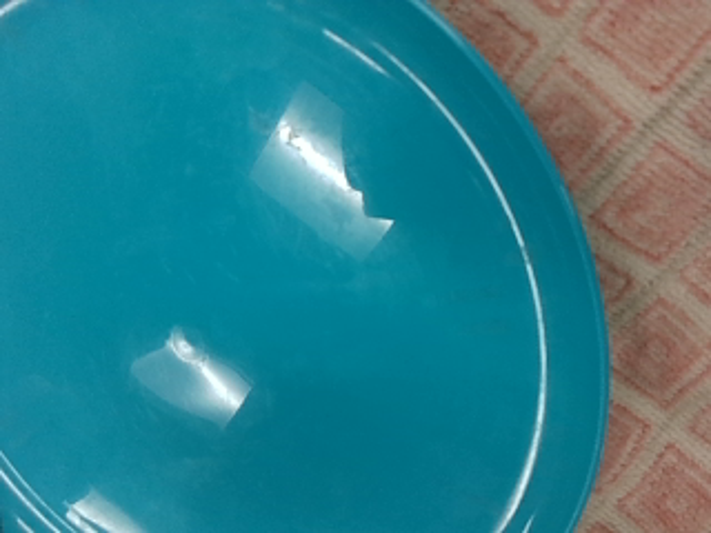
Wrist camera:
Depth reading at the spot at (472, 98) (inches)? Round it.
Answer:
4 in
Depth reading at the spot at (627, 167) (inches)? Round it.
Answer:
5 in
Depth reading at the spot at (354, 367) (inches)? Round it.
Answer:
6 in
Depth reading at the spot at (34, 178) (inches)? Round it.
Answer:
6 in
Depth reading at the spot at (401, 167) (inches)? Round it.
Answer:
5 in
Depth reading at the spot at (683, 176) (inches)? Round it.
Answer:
5 in
